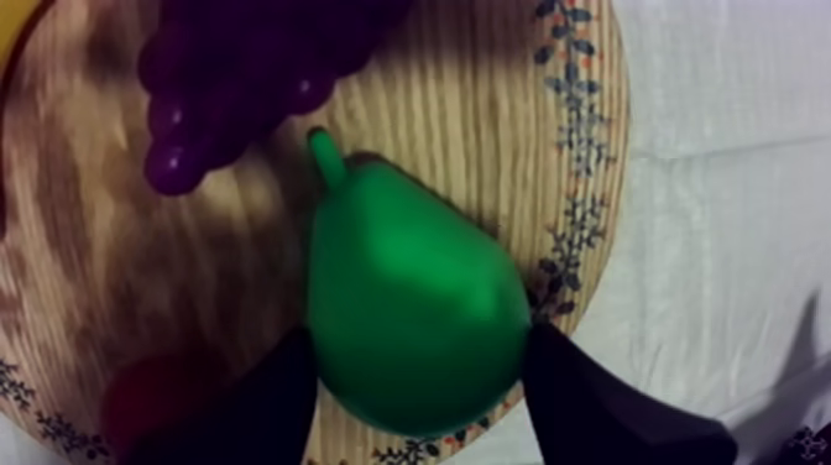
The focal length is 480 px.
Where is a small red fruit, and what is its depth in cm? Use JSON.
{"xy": [155, 395], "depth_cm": 14.0}
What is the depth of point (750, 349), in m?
0.237
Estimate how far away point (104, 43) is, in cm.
13.5
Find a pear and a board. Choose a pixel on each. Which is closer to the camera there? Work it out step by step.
Pear: pixel (408, 285), depth ≈ 12.1 cm
Board: pixel (583, 149), depth ≈ 16.6 cm
Comparison: 12.1 < 16.6
Closer: pear
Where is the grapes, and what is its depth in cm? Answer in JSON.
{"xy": [247, 76], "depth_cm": 10.9}
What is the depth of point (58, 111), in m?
0.139
